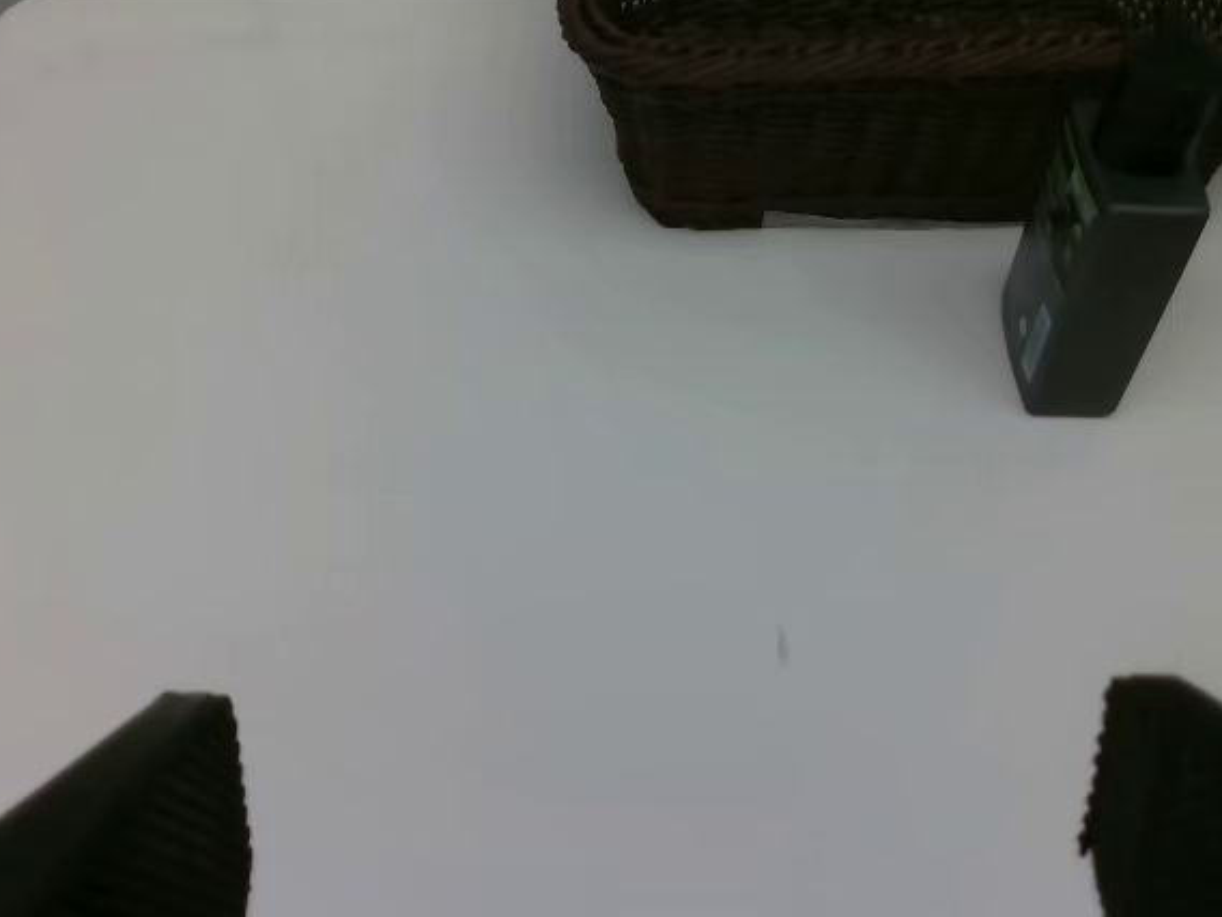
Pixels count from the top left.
Operator: How long is the pump bottle (inches)? Reply in plain English.
Robot: Looks like 5.6 in.
